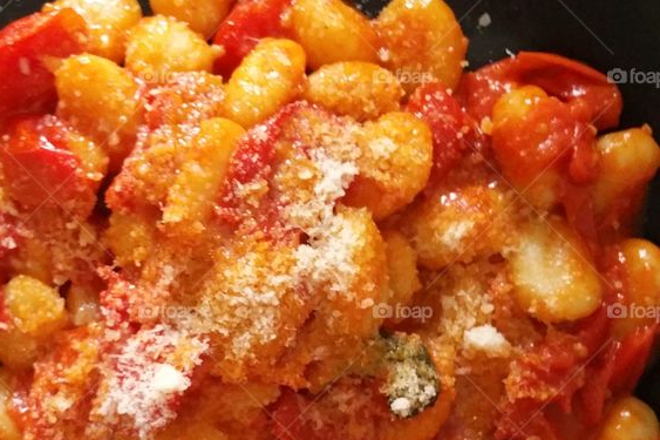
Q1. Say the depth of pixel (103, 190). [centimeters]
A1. approximately 34.4 centimeters

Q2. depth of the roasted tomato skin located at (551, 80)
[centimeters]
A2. approximately 35.8 centimeters

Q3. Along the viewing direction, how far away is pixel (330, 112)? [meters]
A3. approximately 0.340 meters

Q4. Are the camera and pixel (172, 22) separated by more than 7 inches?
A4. yes

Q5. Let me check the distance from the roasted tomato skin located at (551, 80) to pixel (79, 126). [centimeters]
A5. approximately 10.6 centimeters

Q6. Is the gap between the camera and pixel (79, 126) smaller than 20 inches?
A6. yes

